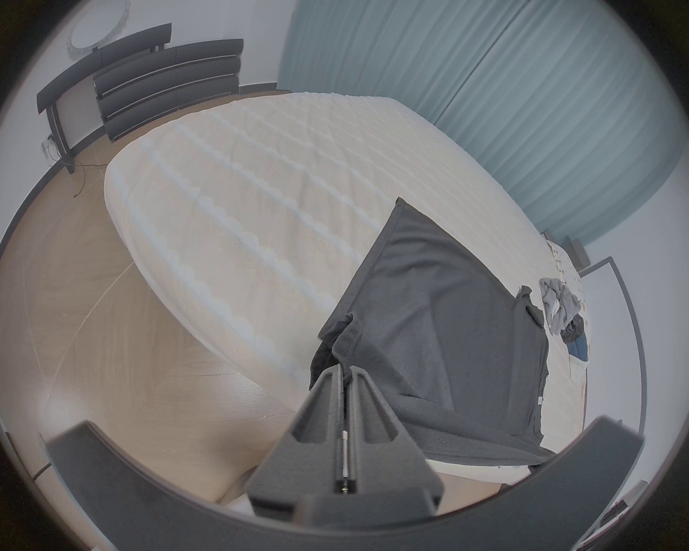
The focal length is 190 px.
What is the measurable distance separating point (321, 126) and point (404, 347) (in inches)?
19.58

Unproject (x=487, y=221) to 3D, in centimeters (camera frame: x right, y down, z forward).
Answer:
(44.6, -17.1, 47.9)

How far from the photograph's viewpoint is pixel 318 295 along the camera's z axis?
0.675ft

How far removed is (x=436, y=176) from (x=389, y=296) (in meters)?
0.44

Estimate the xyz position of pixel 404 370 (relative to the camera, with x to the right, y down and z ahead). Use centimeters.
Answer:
(7.1, 11.0, 19.8)

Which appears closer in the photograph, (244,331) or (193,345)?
(244,331)

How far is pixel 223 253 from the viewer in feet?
0.60

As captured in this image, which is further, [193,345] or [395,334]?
[193,345]

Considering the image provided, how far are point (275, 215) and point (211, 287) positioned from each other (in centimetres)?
11.7

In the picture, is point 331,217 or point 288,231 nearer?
point 288,231

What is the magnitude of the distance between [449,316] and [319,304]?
0.625 feet

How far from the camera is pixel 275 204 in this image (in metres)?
0.23

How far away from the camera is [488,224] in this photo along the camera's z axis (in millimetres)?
474

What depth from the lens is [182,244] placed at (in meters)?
0.17

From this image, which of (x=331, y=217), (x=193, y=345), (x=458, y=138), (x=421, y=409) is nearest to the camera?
(x=421, y=409)

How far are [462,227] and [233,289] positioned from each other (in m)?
0.47

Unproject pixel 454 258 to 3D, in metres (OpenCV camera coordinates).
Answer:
(0.200, -0.031, 0.307)

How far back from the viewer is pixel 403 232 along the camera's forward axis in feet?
0.96

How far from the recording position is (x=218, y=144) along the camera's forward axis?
0.24m

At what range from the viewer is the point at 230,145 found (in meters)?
0.25

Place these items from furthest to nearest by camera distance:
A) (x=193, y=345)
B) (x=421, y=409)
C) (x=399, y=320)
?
(x=193, y=345) > (x=399, y=320) > (x=421, y=409)

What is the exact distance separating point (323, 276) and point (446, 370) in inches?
8.11

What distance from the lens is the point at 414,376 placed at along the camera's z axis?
0.650 feet
